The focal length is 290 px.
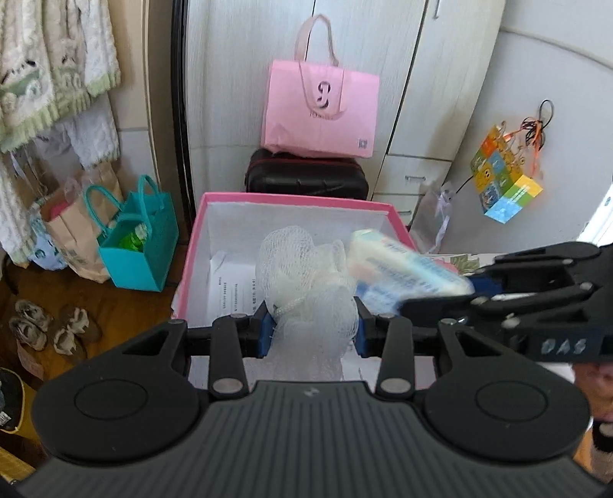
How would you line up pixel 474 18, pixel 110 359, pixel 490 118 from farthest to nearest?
pixel 490 118, pixel 474 18, pixel 110 359

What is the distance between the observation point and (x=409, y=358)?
7.2cm

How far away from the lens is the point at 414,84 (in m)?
0.83

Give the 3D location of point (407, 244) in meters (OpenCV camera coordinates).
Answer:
(0.097, 0.008, 0.275)

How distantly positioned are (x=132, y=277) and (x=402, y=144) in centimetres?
104.0

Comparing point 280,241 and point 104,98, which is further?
point 104,98

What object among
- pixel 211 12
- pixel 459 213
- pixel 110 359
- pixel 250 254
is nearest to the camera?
pixel 110 359

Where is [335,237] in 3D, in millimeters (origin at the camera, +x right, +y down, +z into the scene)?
(29, 1, 326)

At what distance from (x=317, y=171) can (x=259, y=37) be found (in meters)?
0.43

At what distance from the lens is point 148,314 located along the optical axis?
92.9 centimetres

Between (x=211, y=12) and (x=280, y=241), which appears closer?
(x=280, y=241)

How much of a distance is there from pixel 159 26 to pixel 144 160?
0.51 metres

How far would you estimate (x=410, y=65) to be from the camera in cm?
77.7

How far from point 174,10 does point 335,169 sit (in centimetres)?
60.7

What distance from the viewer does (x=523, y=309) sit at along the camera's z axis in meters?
0.10

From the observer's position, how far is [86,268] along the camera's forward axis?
0.76 meters

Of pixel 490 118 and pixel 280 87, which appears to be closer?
pixel 280 87

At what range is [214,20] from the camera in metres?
0.58

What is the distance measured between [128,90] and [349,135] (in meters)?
0.76

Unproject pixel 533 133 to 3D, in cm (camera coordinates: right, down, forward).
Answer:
(67.8, -31.2, 62.3)

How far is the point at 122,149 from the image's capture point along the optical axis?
2.895 ft

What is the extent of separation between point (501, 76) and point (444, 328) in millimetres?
1144

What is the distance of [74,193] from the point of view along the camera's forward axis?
2.276 feet
